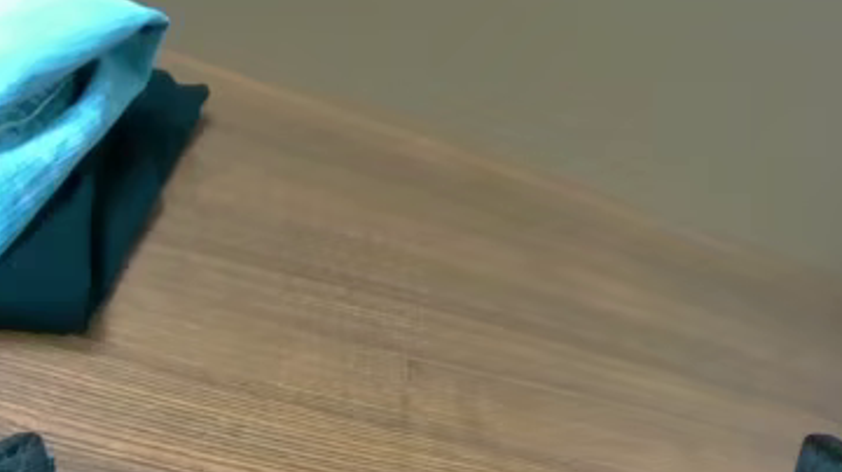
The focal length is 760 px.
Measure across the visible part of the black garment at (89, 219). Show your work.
Actual size ≈ 4.6 cm
Opposite edges: (56, 191), (130, 255)
Size in the image = √((130 − 56)² + (255 − 191)²) = 98 px
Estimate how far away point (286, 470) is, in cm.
30.5
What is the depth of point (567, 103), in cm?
63.0
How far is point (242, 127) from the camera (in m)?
0.53
